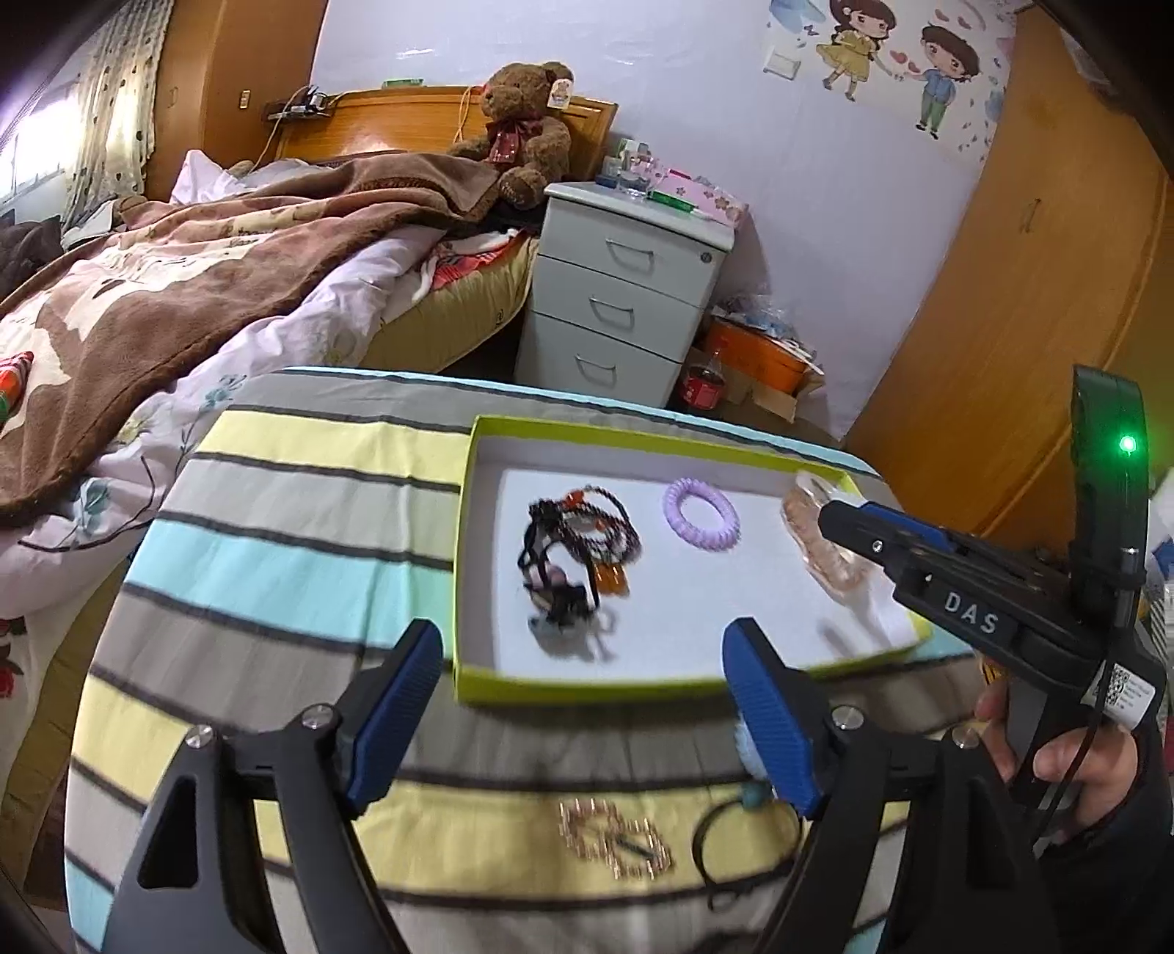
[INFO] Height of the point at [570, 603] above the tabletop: 0.8in
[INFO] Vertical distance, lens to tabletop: 7.3in
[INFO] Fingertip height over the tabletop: 2.8in
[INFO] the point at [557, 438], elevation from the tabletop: 0.9in
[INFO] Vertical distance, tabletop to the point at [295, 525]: 0.0in
